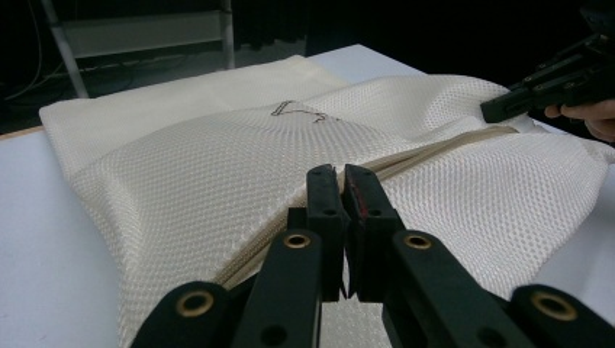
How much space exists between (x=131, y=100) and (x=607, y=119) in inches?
19.06

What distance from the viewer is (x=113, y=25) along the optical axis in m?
1.276

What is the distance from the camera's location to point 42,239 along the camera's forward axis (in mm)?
236

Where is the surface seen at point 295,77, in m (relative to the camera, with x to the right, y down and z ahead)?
(-0.016, -0.146, 0.477)

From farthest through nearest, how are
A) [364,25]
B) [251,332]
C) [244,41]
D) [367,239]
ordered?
1. [244,41]
2. [364,25]
3. [367,239]
4. [251,332]

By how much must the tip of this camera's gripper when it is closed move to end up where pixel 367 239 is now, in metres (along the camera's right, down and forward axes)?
(0.005, 0.010, -0.034)

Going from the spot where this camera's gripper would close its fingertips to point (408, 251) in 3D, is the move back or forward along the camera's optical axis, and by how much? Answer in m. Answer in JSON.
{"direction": "back", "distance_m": 0.044}

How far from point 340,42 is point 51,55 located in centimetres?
122.3

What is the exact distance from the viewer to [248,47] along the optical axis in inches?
80.99

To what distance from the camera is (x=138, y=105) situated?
14.72 inches

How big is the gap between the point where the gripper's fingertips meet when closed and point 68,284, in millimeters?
214

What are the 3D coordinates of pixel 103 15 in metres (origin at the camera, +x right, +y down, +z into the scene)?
(-0.832, -0.651, 1.279)

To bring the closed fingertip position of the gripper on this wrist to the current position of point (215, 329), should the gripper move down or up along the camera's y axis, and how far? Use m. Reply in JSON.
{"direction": "down", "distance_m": 0.019}

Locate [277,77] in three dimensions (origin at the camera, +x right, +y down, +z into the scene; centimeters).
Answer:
(-4.2, -14.3, 46.9)

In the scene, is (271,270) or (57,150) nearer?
(271,270)

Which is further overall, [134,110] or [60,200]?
[134,110]

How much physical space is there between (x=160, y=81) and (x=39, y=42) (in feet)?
1.539

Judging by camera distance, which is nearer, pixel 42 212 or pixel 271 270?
pixel 271 270

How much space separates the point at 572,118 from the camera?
10.97 inches

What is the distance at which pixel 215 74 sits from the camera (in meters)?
0.449

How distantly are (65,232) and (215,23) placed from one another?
1480mm

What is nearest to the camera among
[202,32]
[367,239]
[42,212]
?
[367,239]

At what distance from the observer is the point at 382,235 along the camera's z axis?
0.256 feet

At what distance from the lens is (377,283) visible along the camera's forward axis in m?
0.080

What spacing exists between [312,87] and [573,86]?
30.1 centimetres

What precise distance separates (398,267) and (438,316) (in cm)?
1.7

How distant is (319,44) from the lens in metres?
1.260
